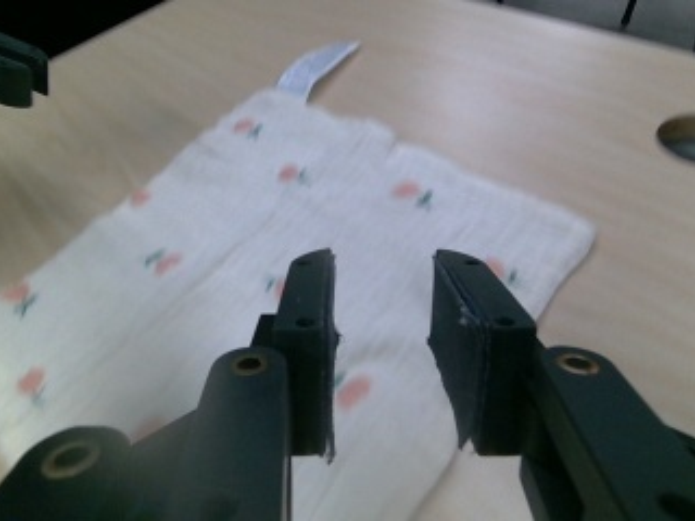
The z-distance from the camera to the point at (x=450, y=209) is 27.5cm.
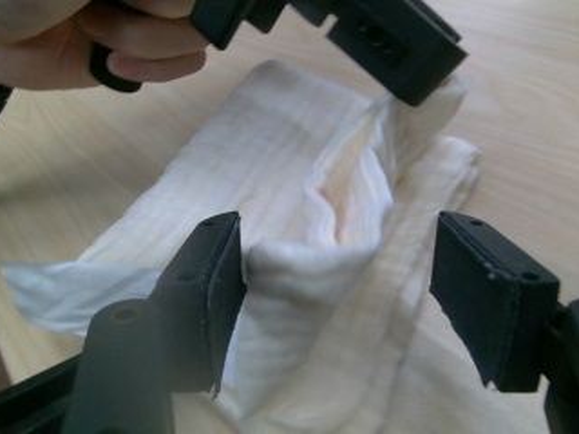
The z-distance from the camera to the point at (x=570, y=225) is 14.3cm.
